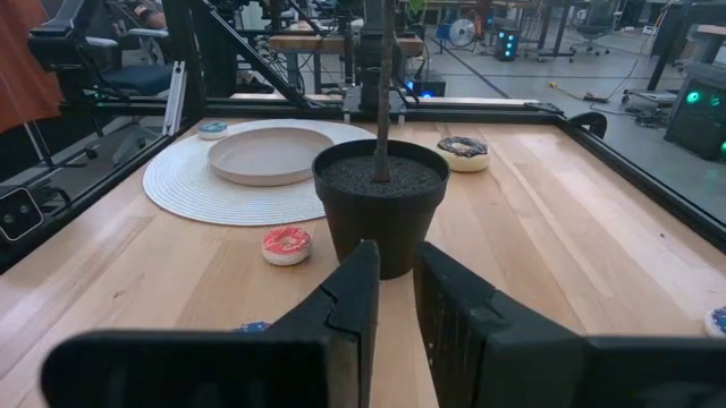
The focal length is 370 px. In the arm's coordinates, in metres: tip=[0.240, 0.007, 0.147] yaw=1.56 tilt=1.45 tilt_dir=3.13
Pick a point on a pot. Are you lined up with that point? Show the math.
Pot: at (380, 204)
Going straight down, the gripper lands: below the picture
Offset right in the picture ≈ 0.002 m
Offset up in the picture ≈ 0.160 m
Picture right, in the arm's axes = (cos(yaw), sin(yaw)) = (cos(1.56), sin(1.56)) = (0.011, 1.000)
Picture up, in the arm's axes = (-sin(yaw), cos(yaw)) = (-1.000, 0.011)
Move = offset right * picture right + offset up * picture up = 0.002 * (0.011, 1.000) + 0.160 * (-1.000, 0.011) = (-0.160, 0.004) m
Target = tip + move = (0.240, 0.007) + (-0.160, 0.004) = (0.080, 0.011) m
Length of the move = sqrt((-0.160)^2 + 0.004^2) = 0.160 m
Lined up (within 0.02 m)? 0.160 >= 0.02, so no
